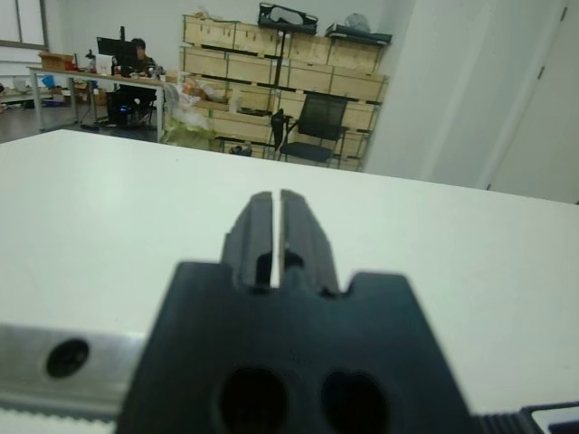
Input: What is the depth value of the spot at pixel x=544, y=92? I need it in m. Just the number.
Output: 1.69
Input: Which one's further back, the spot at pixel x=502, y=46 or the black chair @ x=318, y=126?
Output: black chair @ x=318, y=126
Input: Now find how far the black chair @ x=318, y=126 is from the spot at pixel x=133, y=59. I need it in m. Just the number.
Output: 2.06
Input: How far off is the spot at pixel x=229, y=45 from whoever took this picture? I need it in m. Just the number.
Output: 2.68
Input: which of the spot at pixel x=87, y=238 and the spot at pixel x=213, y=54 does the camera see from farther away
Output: spot at pixel x=213, y=54
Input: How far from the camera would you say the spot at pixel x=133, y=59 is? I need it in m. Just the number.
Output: 2.78
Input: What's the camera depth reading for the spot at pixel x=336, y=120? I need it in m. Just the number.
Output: 2.60
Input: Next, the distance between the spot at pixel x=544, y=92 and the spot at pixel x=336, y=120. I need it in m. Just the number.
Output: 1.48
